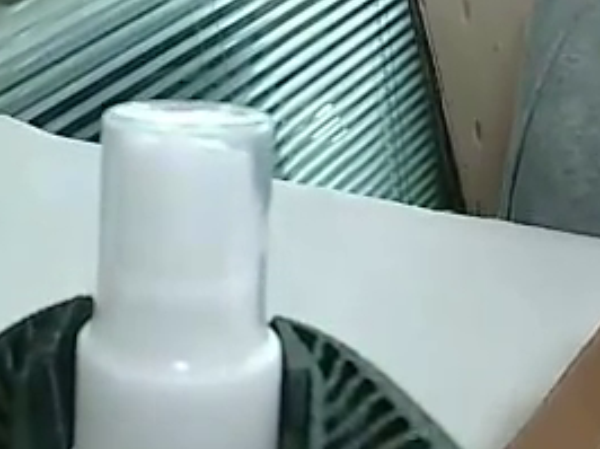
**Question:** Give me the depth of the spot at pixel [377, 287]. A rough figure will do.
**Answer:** 51 cm.

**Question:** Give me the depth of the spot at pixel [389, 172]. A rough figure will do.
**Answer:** 145 cm.

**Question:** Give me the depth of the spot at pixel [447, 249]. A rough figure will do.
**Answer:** 53 cm.

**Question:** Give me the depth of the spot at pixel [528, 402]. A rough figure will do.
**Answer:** 43 cm.

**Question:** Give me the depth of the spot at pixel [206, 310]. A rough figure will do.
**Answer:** 12 cm.

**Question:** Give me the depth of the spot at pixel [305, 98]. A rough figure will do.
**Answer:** 126 cm.

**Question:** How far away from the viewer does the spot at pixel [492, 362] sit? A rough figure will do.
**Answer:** 45 cm.

